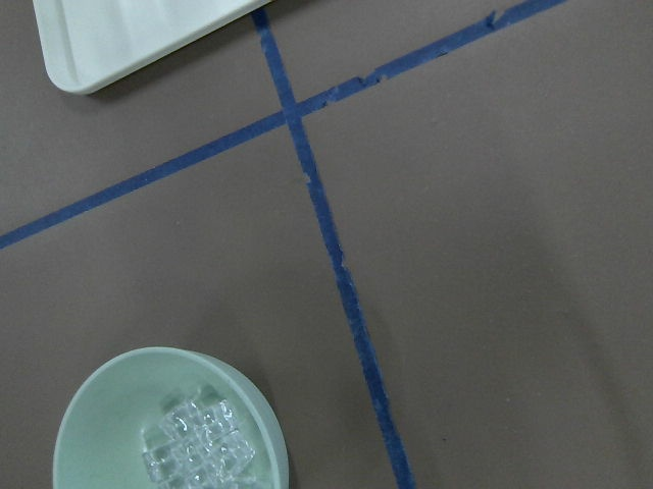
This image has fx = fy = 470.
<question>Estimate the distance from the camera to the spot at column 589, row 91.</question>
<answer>0.25 m</answer>
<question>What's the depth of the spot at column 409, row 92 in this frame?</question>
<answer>0.28 m</answer>
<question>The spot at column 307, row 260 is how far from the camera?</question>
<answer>0.29 m</answer>
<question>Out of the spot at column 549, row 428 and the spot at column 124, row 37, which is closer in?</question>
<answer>the spot at column 549, row 428</answer>
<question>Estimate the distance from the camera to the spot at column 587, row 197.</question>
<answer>0.25 m</answer>
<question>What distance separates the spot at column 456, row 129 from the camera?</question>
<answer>0.27 m</answer>
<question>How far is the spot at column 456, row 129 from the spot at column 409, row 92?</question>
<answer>0.04 m</answer>
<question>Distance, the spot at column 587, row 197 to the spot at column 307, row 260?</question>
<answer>0.16 m</answer>
